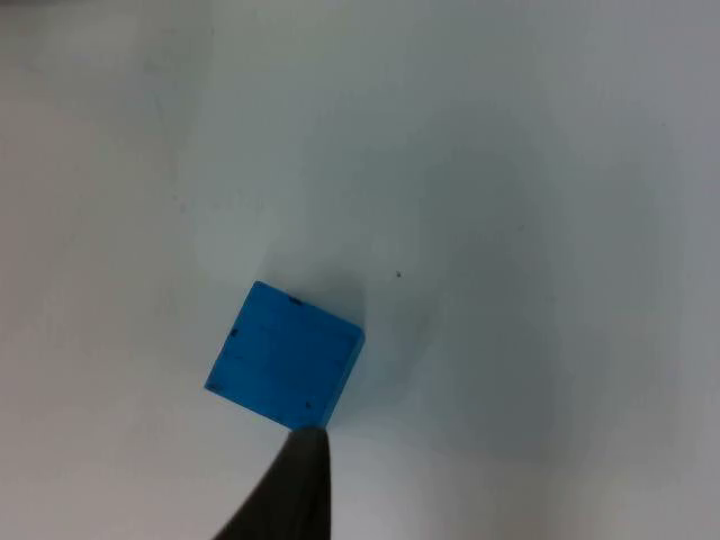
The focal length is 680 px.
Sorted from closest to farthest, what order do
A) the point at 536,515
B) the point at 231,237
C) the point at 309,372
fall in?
the point at 309,372 < the point at 536,515 < the point at 231,237

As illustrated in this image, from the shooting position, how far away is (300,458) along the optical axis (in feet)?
0.34

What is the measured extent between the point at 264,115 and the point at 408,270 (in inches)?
4.30

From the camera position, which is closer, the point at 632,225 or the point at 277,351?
the point at 277,351

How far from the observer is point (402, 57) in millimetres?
351

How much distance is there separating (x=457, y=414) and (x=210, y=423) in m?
0.12

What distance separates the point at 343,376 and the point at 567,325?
0.11m

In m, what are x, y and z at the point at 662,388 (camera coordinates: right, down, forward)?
(0.139, 0.046, 0.318)

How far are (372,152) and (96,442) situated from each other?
19.5 cm

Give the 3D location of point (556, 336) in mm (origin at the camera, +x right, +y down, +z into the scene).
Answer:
(93, 22, 325)

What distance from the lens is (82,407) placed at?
13.14 inches

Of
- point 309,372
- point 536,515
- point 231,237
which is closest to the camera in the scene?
point 309,372

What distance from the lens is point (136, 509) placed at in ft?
1.07

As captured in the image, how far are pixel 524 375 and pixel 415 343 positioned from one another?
0.05 metres

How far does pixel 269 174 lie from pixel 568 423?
188 mm

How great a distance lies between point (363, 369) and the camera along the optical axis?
328 mm

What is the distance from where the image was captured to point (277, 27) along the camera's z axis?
358mm

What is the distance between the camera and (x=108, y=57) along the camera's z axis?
0.36 m

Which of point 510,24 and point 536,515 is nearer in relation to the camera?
point 536,515

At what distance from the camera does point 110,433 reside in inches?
13.03

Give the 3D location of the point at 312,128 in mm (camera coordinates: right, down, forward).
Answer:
(-24, -82, 348)

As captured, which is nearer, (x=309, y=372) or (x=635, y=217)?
(x=309, y=372)

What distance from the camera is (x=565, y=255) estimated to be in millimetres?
330
